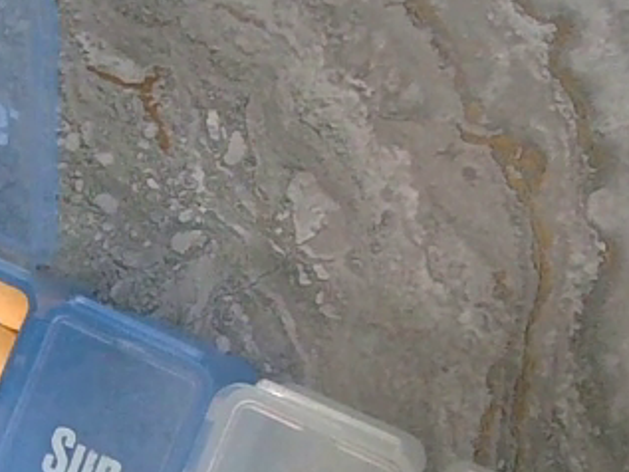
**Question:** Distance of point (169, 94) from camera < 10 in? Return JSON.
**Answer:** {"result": true}

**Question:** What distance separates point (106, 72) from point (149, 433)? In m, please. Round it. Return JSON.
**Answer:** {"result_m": 0.07}

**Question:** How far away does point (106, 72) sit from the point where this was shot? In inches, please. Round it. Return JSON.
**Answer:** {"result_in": 5}

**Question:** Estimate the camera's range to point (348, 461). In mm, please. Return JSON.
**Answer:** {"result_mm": 97}

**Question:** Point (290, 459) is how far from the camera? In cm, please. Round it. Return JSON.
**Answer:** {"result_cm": 10}

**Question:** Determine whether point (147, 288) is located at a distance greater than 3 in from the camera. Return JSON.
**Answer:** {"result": true}

